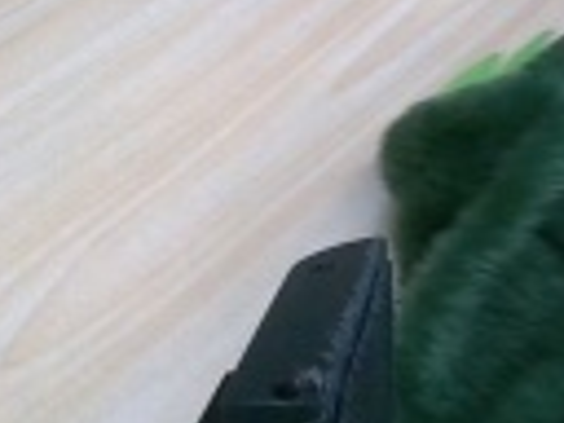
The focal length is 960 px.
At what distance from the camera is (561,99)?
164mm

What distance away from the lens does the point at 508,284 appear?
0.164 meters

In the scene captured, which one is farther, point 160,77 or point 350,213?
point 160,77

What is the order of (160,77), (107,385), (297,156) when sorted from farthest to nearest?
(160,77), (297,156), (107,385)

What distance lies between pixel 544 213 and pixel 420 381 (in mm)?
36

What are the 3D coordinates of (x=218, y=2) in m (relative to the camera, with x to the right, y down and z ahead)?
(-0.016, -0.056, 0.270)

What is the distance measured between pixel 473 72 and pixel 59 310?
0.114 meters

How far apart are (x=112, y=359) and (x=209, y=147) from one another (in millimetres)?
58

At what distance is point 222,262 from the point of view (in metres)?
0.219

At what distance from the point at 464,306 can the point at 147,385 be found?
0.073 m

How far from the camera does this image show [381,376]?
95mm

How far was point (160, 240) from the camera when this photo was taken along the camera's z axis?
8.86 inches

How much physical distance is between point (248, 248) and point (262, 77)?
0.053 meters

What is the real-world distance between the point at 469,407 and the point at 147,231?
0.306ft

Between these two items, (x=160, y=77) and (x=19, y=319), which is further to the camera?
(x=160, y=77)

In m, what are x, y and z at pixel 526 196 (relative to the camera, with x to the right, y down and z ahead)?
(0.042, -0.003, 0.161)

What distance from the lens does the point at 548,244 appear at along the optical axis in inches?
6.60

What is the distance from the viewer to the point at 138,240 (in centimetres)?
22.6

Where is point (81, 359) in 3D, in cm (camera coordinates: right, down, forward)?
(-4.0, 3.1, 21.0)

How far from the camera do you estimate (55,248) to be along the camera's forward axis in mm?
228

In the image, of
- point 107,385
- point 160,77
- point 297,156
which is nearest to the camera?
point 107,385

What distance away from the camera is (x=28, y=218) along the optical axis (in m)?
0.234
